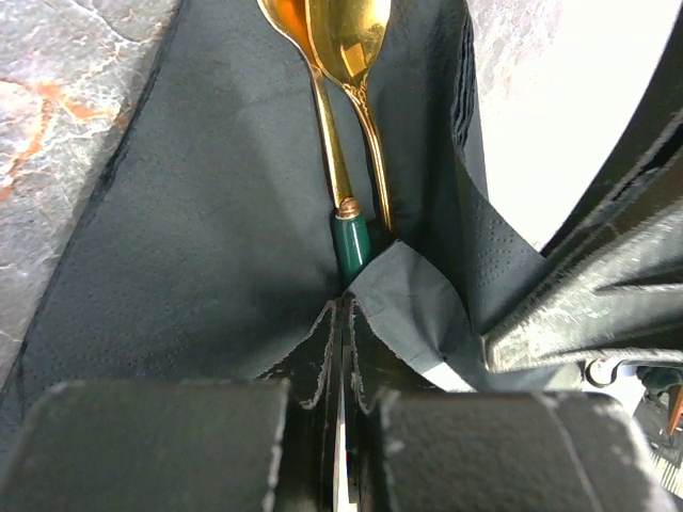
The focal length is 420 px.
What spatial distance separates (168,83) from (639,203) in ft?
0.384

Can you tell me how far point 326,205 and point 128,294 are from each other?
6.5 cm

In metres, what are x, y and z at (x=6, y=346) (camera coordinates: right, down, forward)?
(-0.074, 0.019, 0.090)

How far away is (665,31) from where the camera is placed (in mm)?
341

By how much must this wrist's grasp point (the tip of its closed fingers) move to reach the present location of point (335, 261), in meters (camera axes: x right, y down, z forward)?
(-0.003, -0.017, 0.000)

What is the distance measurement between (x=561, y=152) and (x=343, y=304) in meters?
0.201

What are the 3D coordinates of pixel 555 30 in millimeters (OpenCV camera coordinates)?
(109, -119, 216)

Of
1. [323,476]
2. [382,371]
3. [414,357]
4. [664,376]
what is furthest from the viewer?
[664,376]

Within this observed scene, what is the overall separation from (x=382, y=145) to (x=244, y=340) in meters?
0.081

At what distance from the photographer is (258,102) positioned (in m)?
0.114

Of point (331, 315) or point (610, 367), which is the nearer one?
point (331, 315)

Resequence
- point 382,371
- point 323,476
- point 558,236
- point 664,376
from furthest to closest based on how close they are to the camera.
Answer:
point 664,376 → point 558,236 → point 382,371 → point 323,476

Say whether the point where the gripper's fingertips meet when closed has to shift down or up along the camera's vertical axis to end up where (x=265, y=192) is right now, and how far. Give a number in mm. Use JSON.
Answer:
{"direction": "up", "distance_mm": 38}

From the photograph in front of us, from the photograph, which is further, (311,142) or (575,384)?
(575,384)

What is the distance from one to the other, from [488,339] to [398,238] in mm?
55

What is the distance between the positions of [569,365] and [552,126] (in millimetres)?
261

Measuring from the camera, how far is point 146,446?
31 millimetres

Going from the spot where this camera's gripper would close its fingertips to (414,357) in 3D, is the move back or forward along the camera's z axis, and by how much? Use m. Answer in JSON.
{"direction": "forward", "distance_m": 0.028}

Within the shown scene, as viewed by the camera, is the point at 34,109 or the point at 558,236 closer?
the point at 34,109

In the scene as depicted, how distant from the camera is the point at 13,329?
3.53 inches

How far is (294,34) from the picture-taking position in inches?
4.48

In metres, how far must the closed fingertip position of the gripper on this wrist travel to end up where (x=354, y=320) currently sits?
0.027

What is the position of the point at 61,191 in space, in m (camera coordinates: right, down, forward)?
(-0.061, -0.014, 0.089)

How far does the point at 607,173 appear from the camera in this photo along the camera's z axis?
0.115 meters

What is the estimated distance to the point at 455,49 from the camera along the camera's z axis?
0.511 ft

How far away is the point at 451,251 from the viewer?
0.490 feet

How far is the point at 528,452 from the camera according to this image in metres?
0.031
